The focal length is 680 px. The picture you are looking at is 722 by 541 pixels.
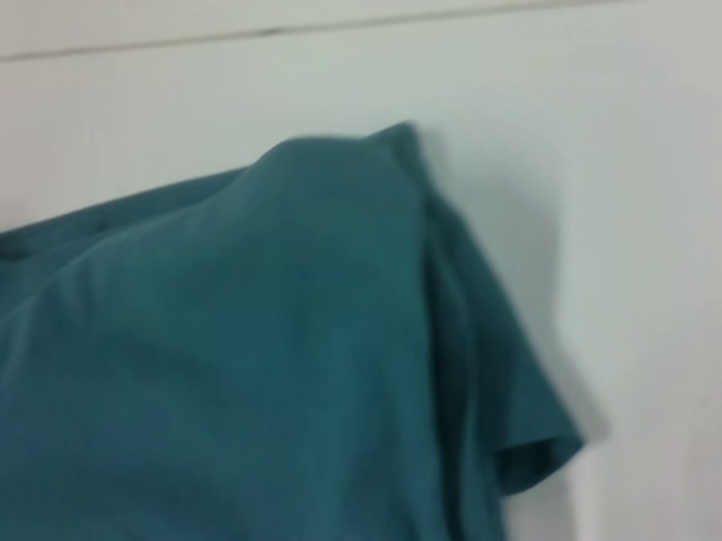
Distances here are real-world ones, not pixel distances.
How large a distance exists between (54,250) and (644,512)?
10.67 inches

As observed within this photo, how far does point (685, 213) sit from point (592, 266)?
0.041 metres

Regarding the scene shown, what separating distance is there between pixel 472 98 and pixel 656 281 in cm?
11.2

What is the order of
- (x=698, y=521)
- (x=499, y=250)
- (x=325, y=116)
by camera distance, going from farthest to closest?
(x=325, y=116) > (x=499, y=250) > (x=698, y=521)

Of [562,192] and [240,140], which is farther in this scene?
[240,140]

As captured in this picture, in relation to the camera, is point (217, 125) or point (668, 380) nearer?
point (668, 380)

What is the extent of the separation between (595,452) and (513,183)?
112 millimetres

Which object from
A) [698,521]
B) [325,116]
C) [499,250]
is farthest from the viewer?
[325,116]

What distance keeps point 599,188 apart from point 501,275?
54mm

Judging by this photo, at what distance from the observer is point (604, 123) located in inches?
11.41

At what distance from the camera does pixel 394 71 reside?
32.1cm

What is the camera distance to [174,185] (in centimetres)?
31.7

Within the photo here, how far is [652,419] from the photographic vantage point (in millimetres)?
246

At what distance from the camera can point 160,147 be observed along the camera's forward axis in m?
0.333

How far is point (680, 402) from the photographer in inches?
9.68

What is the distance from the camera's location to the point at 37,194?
1.106ft

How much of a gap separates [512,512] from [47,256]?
233 millimetres

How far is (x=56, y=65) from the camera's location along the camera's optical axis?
14.41 inches

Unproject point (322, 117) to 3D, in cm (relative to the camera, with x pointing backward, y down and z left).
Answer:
(-32.0, -7.3, 2.1)

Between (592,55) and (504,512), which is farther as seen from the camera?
(592,55)

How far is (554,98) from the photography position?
0.299m

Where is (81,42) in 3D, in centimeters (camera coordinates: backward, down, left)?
(-36.8, -12.4, 15.2)

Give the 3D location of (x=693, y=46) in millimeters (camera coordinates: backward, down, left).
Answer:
(-294, -97, -139)
